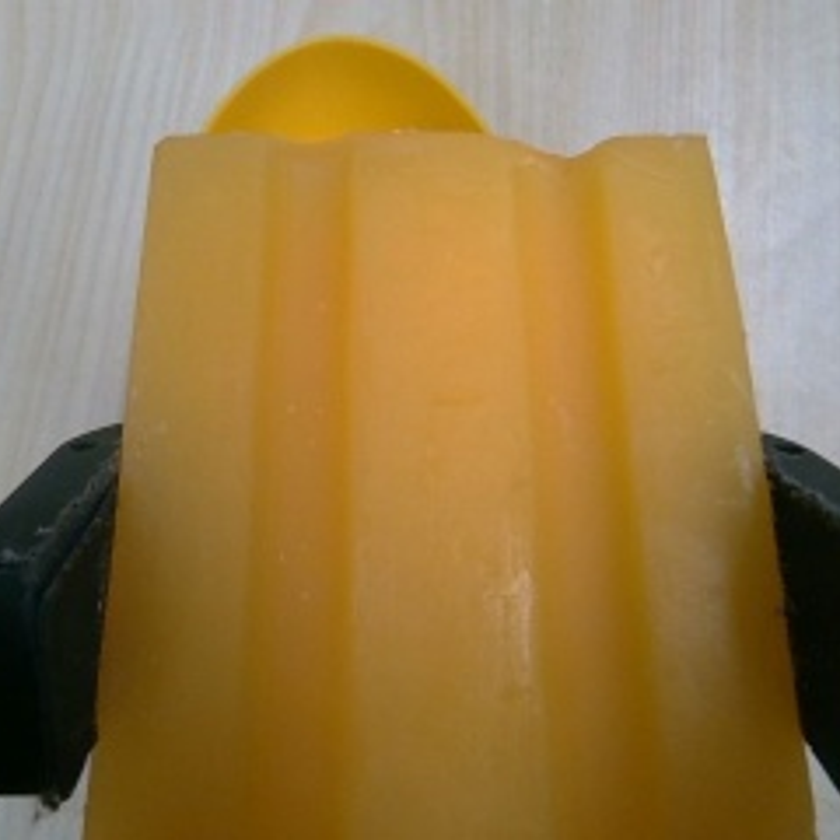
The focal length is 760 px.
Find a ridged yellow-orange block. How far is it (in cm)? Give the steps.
Location: (446, 628)
Opposite edges: (124, 486), (764, 486)
Size in pixels = 764 − 124 = 640 px
Actual size ≈ 6.5 cm
Distance from the camera = focal length × actual size ÷ size in pixels = 760 × 6.5 ÷ 640 = 7.7 cm
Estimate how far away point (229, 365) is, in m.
0.08
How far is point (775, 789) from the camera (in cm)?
7.1
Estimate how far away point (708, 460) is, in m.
0.08
